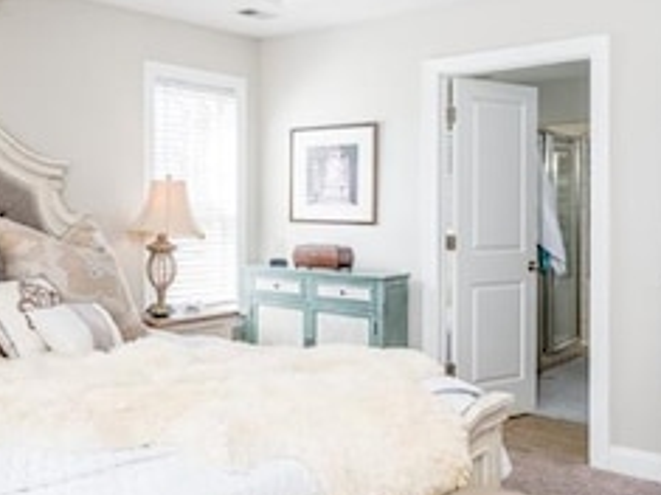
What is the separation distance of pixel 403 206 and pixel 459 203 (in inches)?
12.1

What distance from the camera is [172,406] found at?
2.14 meters

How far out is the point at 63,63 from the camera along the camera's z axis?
13.3ft

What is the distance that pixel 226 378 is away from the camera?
8.35 ft

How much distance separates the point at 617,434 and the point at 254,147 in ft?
8.74

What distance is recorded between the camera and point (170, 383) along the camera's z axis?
242cm

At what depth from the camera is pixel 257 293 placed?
5.08 m

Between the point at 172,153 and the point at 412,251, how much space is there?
5.07 feet

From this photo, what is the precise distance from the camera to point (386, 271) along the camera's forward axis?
16.6 feet

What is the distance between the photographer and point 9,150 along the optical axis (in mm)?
3589

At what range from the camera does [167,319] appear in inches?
162

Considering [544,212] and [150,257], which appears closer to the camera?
[150,257]

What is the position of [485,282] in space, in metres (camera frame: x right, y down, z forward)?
(0.84, 0.21, 5.14)

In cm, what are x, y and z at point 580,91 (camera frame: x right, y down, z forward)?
(187, -126, 713)

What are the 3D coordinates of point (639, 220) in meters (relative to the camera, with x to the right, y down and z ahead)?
(1.41, -0.13, 4.40)

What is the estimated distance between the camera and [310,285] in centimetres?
489

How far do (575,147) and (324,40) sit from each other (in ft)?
10.6

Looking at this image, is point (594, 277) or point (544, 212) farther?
point (544, 212)

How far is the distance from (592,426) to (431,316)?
0.96m

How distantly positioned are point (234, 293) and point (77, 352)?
256cm
